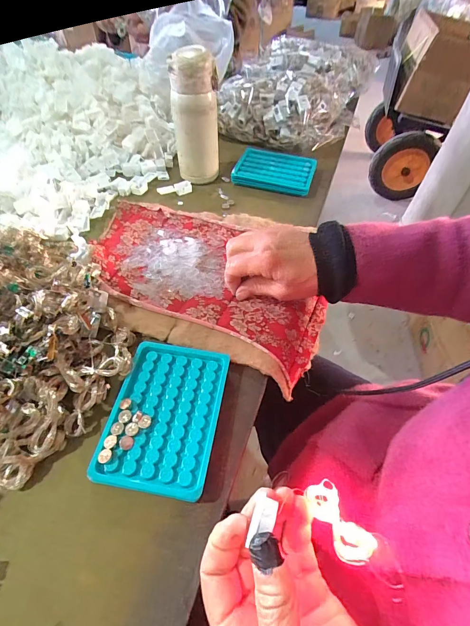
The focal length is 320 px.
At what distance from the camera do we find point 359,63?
2.253ft

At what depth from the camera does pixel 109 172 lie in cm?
56.0

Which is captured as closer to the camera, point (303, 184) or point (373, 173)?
point (303, 184)

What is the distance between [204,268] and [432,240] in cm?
25.4

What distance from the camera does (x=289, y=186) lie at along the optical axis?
516mm

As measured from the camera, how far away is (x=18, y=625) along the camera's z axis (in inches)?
8.47

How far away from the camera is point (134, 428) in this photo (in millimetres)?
278

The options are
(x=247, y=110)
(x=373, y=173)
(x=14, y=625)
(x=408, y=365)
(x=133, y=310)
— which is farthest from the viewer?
(x=373, y=173)

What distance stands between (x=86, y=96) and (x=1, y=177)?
21.7cm

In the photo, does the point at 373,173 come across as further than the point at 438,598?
Yes

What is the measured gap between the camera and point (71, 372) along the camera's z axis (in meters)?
0.286

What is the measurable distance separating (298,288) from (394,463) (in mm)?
180

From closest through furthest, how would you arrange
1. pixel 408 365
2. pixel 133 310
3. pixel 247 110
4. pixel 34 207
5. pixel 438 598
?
1. pixel 438 598
2. pixel 133 310
3. pixel 34 207
4. pixel 247 110
5. pixel 408 365

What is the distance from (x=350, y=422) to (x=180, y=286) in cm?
26.7

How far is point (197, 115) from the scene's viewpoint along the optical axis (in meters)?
0.462

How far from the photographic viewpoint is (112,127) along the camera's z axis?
56.4cm

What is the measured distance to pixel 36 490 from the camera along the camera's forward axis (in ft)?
0.863

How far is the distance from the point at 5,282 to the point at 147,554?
0.930ft

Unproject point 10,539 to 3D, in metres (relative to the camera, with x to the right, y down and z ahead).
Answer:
(-0.172, 0.173, 0.243)

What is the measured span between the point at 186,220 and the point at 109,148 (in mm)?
225

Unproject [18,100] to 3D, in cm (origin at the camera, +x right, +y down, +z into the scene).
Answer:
(-39.3, -38.6, 57.7)

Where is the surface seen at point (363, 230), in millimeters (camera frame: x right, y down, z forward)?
(131, -84, 323)
